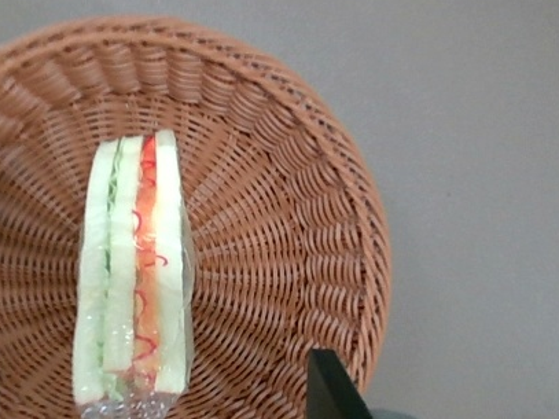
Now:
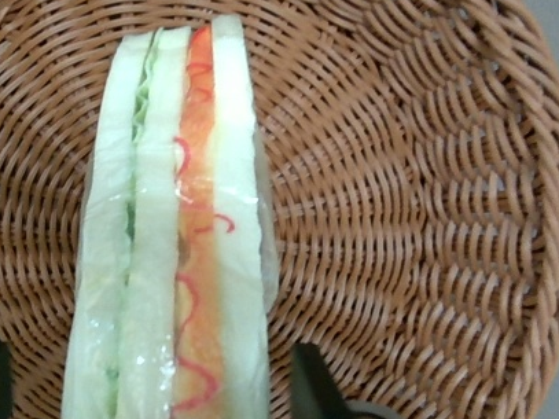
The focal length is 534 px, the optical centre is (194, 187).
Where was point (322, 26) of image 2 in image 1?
[229, 130]
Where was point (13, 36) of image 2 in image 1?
[26, 141]
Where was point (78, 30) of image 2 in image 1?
[70, 137]
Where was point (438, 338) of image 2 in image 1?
[316, 334]
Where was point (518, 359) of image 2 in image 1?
[356, 341]
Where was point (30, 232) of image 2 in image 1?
[39, 272]
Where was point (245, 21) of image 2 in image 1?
[178, 129]
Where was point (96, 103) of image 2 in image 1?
[83, 185]
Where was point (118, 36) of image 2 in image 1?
[96, 141]
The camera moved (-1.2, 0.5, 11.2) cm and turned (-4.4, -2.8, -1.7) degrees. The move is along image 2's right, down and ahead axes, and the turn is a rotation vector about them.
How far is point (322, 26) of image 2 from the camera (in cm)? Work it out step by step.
In image 1: (229, 130)
Lens distortion: small
With the camera's turn undone = (229, 130) rotated by (4.4, 2.8, 1.7) degrees = (258, 89)
Shift in x = 258 − 322 = -64 px
Pixels from centre = 258 − 194 = 64 px
Depth = (focal length × move right − pixels from centre × move ahead) ÷ shift = (534 × (-1.2) − 64 × 11.2) ÷ (-64) = (-640.8 − 716.8) ÷ (-64) = -1357.6 ÷ (-64) = 21.2 cm
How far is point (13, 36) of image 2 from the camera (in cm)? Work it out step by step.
In image 1: (26, 141)
Lens distortion: small
With the camera's turn undone = (26, 141) rotated by (4.4, 2.8, 1.7) degrees = (55, 96)
Shift in y = 96 − 36 = 60 px
Pixels from centre = 96 − 187 = -91 px
Depth = (focal length × move down − pixels from centre × move ahead) ÷ shift = (534 × 0.5 − (-91) × 11.2) ÷ 60 = (267 − (-1019.2)) ÷ 60 = 1286.2 ÷ 60 = 21.4 cm
